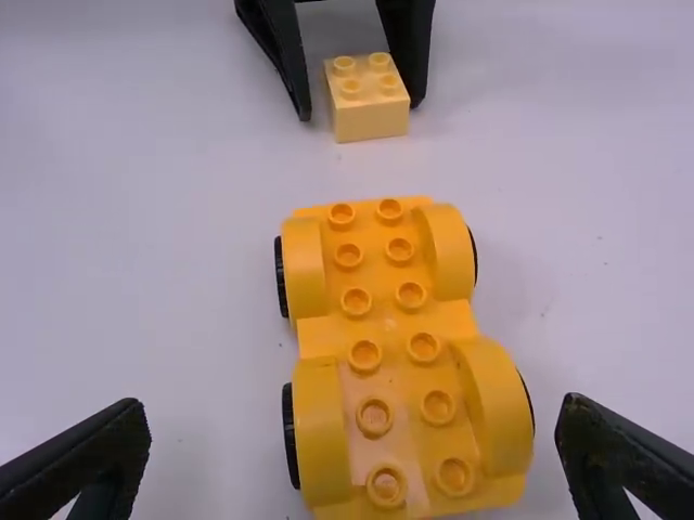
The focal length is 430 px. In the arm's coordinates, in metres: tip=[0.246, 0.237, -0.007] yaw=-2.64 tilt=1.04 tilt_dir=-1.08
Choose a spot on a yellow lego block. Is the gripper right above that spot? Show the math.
Yellow lego block: pixel (370, 98)
Where the gripper would land: (351, 426)
Offset right in the picture ≈ 0.010 m
Offset up in the picture ≈ 0.134 m
Picture right, in the arm's axes = (cos(yaw), sin(yaw)) = (cos(-2.64), sin(-2.64)) = (-0.877, -0.481)
Picture up, in the arm's axes = (-sin(yaw), cos(yaw)) = (0.481, -0.877)
Move = offset right · picture right + offset up · picture up = 0.010 · (-0.877, -0.481) + 0.134 · (0.481, -0.877) = (0.056, -0.122) m
Target = tip + move = (0.246, 0.237) + (0.056, -0.122) = (0.302, 0.115) m
Length of the move = √(0.056² + (-0.122)²) = 0.134 m
Lined up (within 0.02 m)? 0.134 ≥ 0.02, so no
